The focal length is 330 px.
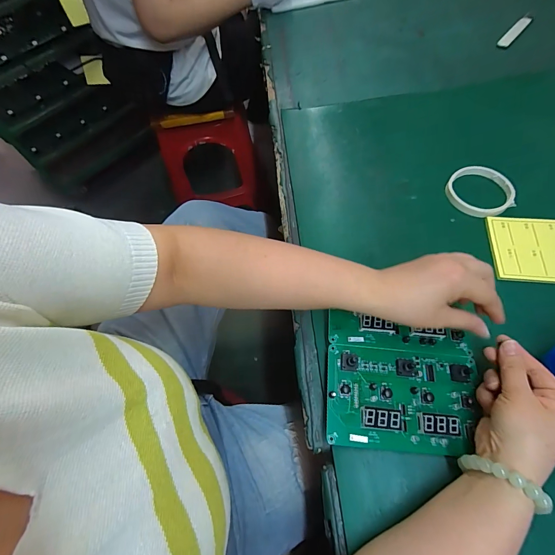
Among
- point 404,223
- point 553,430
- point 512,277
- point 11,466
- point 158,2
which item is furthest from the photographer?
point 158,2

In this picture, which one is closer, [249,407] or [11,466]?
[11,466]

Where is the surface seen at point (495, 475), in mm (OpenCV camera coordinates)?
(182, 164, 275)

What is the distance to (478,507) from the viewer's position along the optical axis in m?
0.270

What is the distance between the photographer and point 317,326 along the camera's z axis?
1.295ft

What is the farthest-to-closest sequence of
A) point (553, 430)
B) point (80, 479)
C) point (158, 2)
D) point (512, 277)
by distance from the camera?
point (158, 2)
point (512, 277)
point (553, 430)
point (80, 479)

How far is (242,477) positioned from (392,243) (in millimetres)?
390

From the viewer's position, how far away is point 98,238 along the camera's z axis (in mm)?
255

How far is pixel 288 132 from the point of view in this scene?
0.572 meters

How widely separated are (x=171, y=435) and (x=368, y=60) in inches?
28.58

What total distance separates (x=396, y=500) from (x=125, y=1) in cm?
95.8

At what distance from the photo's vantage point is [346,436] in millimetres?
337

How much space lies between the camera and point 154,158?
1.471 meters

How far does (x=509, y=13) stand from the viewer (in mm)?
684

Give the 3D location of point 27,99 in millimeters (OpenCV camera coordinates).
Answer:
(-860, -615, 1132)

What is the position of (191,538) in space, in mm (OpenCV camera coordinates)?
(-56, 169, 218)

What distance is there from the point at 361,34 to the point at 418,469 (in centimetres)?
79.6

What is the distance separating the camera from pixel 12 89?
1170mm

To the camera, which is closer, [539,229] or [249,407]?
[539,229]

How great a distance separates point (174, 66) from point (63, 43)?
568 mm

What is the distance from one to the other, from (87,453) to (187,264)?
162mm

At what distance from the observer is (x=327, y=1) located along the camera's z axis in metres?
0.766

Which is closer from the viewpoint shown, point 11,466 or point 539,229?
point 11,466
